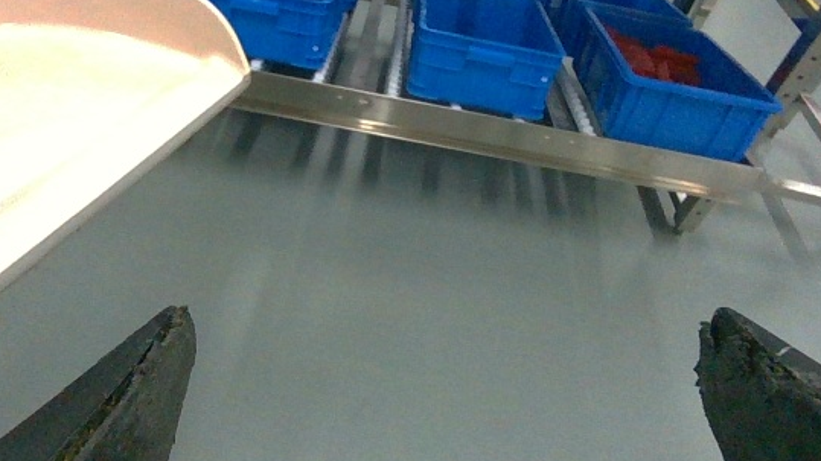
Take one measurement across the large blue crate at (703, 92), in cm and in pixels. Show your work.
Real span ≈ 49.6 cm
Endpoints: (575, 64), (780, 109)
Apparent span = √((780 - 575)² + (109 - 64)²) = 210 px
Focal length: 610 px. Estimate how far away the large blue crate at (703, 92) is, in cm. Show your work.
Distance = focal length × real span / apparent span = 610 × 49.6 / 210 = 144.1 cm
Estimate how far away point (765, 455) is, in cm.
8.4
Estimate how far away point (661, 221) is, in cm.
176.2
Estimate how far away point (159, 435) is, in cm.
8.8
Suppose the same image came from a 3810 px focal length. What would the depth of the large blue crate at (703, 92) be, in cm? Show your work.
Distance = focal length × real span / apparent span = 3810 × 49.6 / 210 = 899.9 cm
